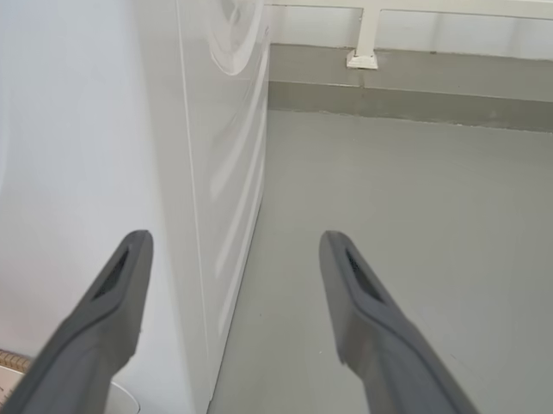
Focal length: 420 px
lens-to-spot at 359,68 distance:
111 cm
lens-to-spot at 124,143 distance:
20 cm
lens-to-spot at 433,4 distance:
103 cm
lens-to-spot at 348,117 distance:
106 cm
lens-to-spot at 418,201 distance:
82 cm
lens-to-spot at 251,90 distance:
50 cm
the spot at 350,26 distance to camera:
113 cm
